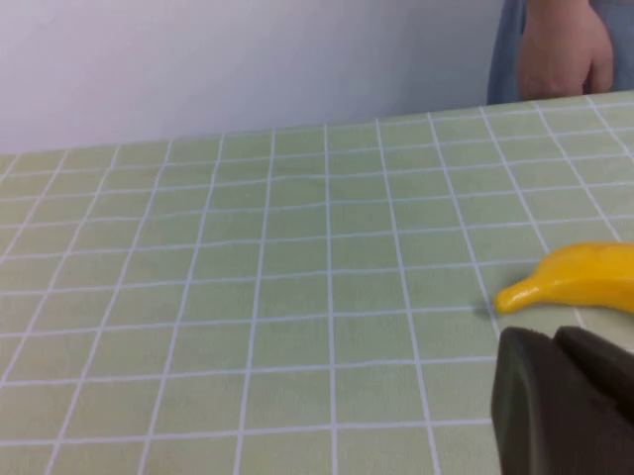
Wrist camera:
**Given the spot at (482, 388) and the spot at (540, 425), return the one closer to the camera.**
The spot at (540, 425)

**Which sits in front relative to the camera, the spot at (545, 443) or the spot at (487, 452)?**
The spot at (545, 443)

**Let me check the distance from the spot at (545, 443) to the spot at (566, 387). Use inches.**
0.7 inches

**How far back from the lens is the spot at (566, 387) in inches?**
3.4 inches

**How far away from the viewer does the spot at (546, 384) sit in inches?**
3.4 inches

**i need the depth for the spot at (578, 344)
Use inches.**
4.0 inches

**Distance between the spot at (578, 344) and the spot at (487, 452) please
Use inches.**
9.3 inches

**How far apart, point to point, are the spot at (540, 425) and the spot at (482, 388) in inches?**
11.0 inches

